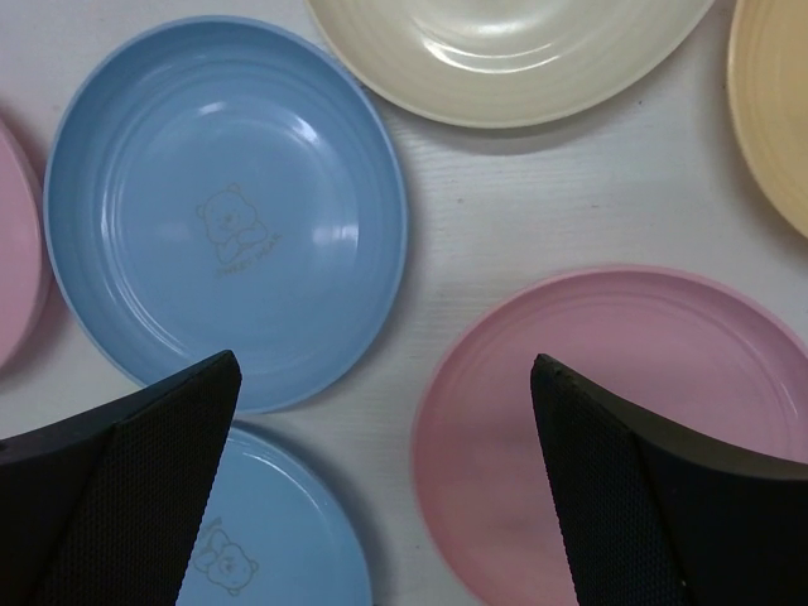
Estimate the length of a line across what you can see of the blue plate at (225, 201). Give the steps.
True span ≈ 19.6 cm
Edges: (49, 159), (404, 261)
Span in pixels = √((404 - 49)² + (261 - 159)²) = 369 px
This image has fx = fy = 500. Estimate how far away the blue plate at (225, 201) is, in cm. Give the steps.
Distance = focal length × true span / span in pixels = 500 × 19.6 / 369 = 26.6 cm
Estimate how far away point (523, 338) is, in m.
0.256
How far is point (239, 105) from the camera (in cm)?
25.9
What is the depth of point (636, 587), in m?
0.083
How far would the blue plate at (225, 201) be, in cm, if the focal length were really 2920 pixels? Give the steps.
Distance = focal length × true span / span in pixels = 2920 × 19.6 / 369 = 155.1 cm
